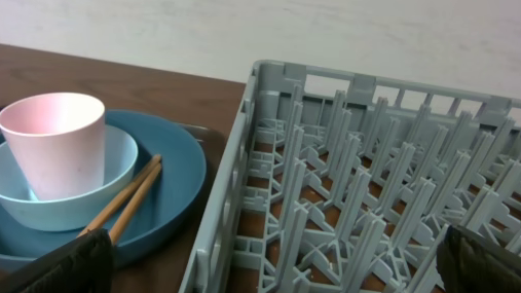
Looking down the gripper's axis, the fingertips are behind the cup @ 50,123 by 19.5 centimeters.
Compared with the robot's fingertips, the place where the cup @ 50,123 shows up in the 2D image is higher.
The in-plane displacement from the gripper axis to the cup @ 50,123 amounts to 19.4 centimeters left and 4.1 centimeters down.
